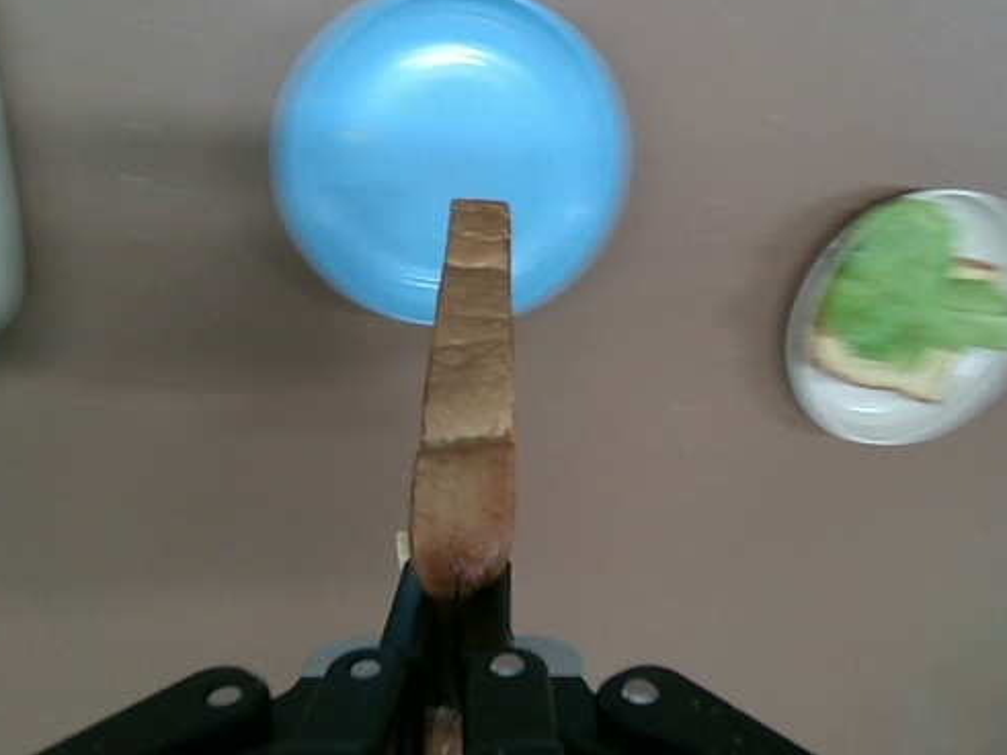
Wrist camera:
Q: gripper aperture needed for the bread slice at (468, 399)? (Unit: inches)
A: 0.7 inches
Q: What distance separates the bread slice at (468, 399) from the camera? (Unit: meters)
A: 0.161 meters
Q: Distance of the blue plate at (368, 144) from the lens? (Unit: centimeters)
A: 46.2 centimeters
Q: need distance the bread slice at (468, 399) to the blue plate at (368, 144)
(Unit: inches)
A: 13.0 inches
